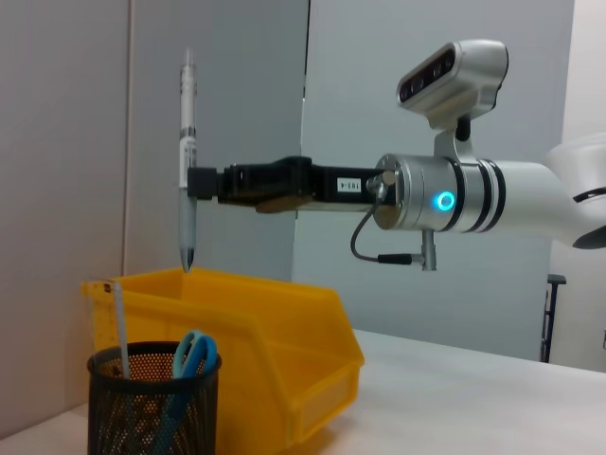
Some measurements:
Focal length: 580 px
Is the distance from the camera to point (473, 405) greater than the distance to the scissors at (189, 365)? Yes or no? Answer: yes
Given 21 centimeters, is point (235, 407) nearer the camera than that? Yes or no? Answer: no
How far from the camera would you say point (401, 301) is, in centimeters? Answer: 92.0
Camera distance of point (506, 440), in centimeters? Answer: 52.8
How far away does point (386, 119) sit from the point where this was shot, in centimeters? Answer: 90.9
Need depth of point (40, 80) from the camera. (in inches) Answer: 18.7
